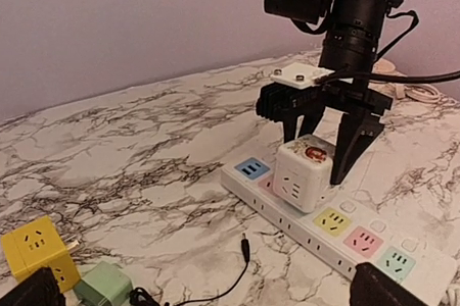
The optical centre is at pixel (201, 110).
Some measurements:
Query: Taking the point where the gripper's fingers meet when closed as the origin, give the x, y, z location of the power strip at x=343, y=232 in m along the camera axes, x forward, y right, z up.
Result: (0.231, 0.147, -0.073)
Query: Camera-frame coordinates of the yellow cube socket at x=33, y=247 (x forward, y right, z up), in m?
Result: (0.282, -0.159, -0.129)
